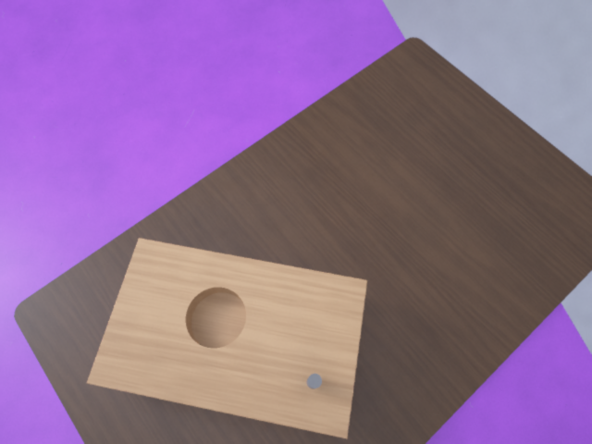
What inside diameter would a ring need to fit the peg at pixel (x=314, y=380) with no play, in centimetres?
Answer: around 0.8 cm
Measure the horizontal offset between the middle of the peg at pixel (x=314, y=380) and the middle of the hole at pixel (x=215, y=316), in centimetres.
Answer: around 7.3 cm
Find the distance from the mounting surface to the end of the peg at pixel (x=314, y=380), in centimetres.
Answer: around 2.7 cm
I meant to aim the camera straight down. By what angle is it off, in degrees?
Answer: around 23°
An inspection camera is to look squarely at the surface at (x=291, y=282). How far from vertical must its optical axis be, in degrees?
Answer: around 0°
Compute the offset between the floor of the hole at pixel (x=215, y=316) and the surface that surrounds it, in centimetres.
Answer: around 1.6 cm
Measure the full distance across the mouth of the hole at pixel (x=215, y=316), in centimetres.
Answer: around 3.9 cm
